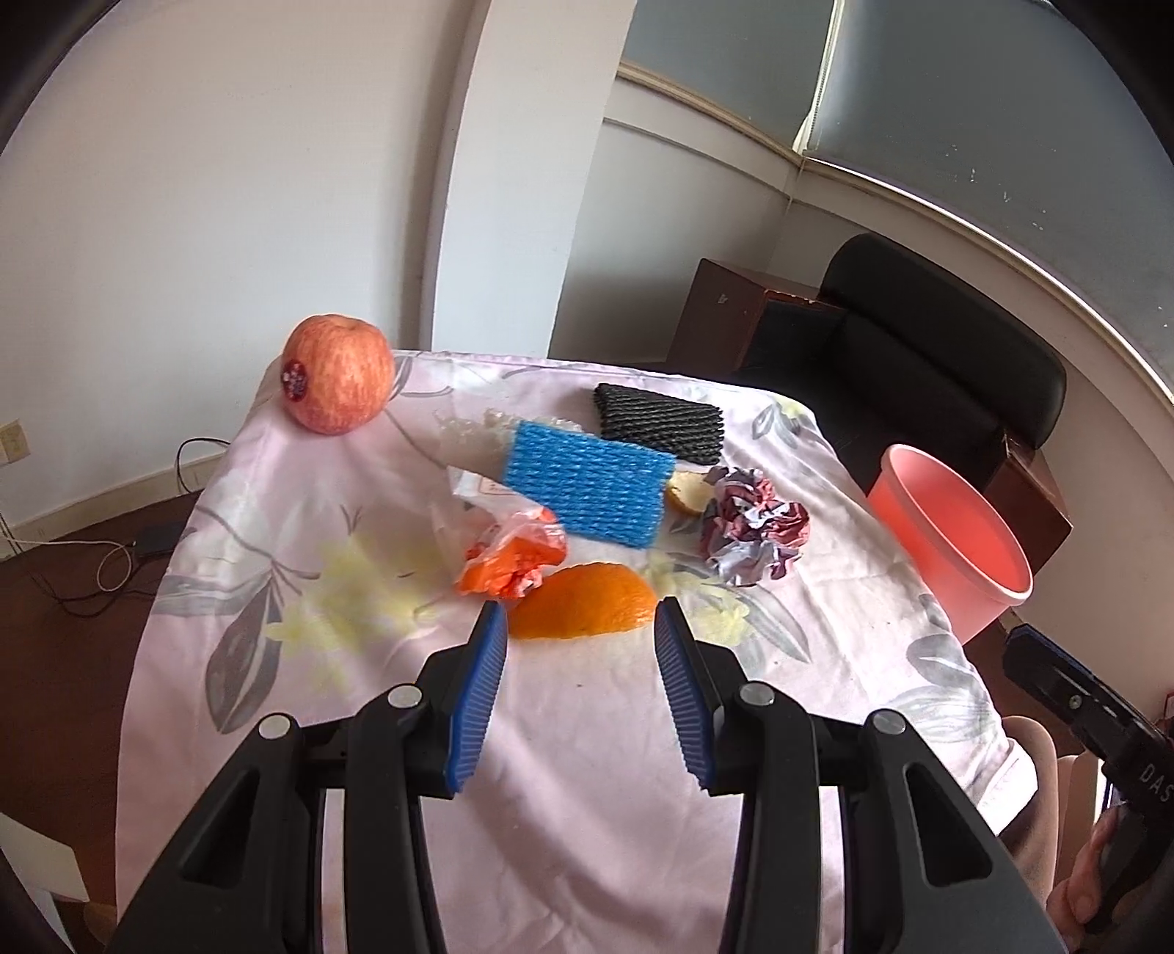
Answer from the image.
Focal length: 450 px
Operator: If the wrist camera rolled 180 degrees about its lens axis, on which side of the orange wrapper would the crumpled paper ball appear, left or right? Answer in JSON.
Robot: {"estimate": "left"}
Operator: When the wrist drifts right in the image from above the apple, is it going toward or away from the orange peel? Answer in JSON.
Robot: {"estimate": "toward"}
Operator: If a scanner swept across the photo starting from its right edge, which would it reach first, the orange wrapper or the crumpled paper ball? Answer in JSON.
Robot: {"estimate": "the crumpled paper ball"}
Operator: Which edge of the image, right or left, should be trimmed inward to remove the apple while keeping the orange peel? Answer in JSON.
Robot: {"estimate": "left"}
